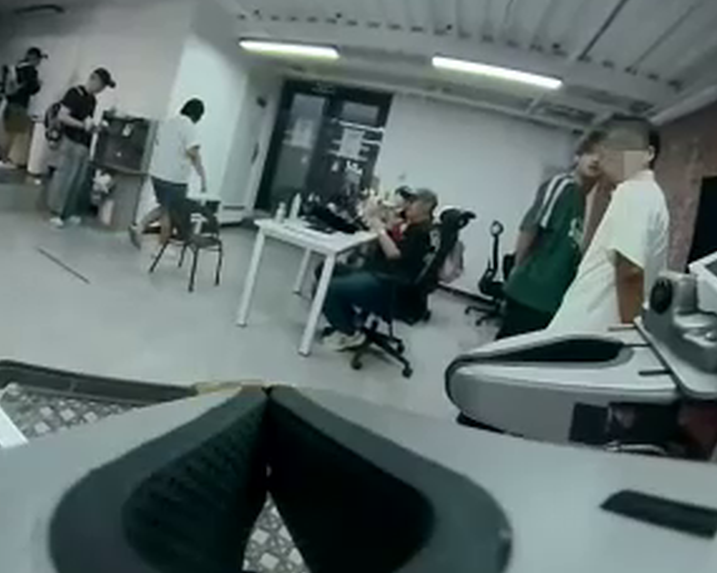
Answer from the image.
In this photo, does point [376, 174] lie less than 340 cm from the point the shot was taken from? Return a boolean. false
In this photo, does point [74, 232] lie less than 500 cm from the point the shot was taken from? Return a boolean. true
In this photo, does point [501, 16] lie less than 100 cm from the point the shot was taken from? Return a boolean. false
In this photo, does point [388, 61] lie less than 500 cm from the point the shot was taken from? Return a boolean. true
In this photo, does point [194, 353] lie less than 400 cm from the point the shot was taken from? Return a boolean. true
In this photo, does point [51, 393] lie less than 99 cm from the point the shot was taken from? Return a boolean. true
